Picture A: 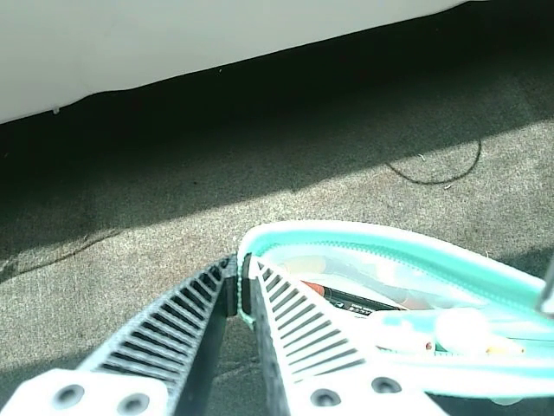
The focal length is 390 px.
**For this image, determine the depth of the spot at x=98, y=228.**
The spot at x=98, y=228 is at a depth of 32.7 cm.

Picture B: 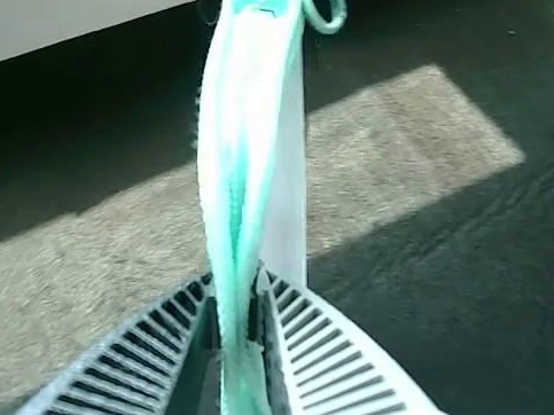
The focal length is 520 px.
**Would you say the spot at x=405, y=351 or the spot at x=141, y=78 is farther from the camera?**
Ranking the spot at x=405, y=351 and the spot at x=141, y=78 by depth, the farther comes out as the spot at x=141, y=78.

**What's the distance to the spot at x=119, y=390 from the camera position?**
The z-distance from the camera to the spot at x=119, y=390 is 8.7 cm.

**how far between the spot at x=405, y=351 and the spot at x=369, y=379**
The spot at x=405, y=351 and the spot at x=369, y=379 sit about 23.3 cm from each other.

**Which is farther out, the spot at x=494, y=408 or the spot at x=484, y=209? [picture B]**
Of the spot at x=494, y=408 and the spot at x=484, y=209, the one sitting further away is the spot at x=484, y=209.

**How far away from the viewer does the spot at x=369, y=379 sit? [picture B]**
The spot at x=369, y=379 sits 9.1 cm from the camera.

